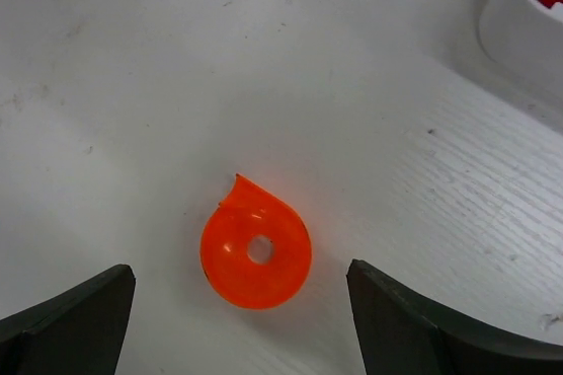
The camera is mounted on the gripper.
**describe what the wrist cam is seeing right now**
A small, shiny piece with a hole in the middle and a pointed tip sits on a pale, slightly dirty surface, between two dark gripper fingers. Part of a white object with a bit of red is visible at the top right corner.

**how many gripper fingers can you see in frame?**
Two gripper fingers are visible.

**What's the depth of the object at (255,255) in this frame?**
About 17.9 cm.

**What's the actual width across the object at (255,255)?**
About 4.7 cm.

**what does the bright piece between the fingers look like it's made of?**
Shiny plastic, by the look of it.

